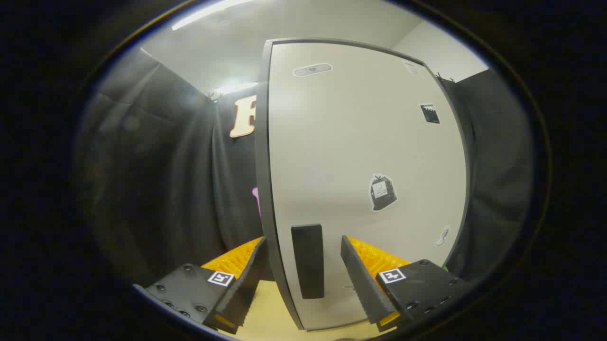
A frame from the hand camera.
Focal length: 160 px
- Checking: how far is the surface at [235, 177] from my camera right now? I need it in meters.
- The depth at the surface at [235, 177] is 0.809 meters.
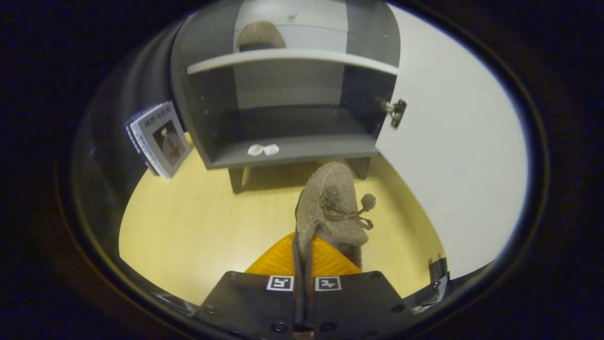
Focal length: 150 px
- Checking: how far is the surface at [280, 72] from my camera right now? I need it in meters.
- The depth at the surface at [280, 72] is 0.389 meters.
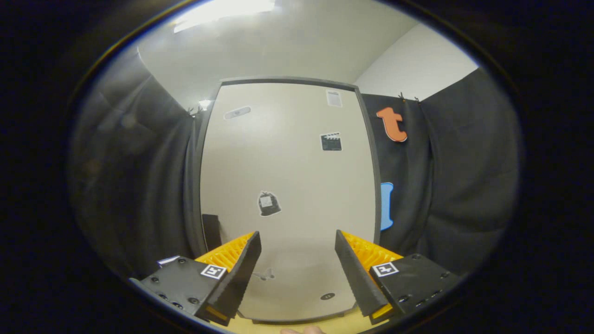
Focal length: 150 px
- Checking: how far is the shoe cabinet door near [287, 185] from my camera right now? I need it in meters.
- The depth at the shoe cabinet door near [287, 185] is 0.262 meters.
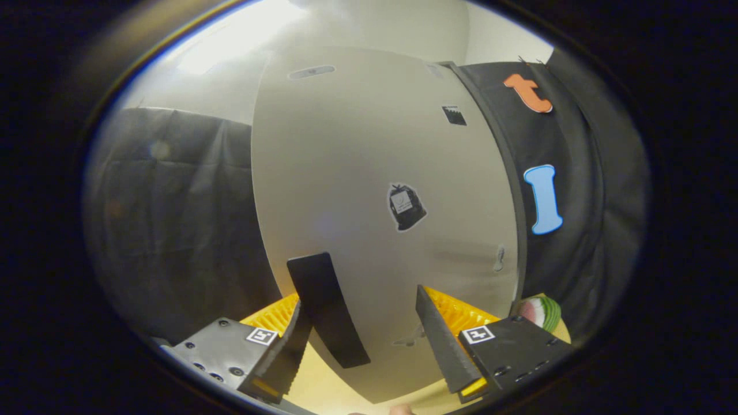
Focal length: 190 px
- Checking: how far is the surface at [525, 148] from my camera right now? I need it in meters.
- The depth at the surface at [525, 148] is 0.517 meters.
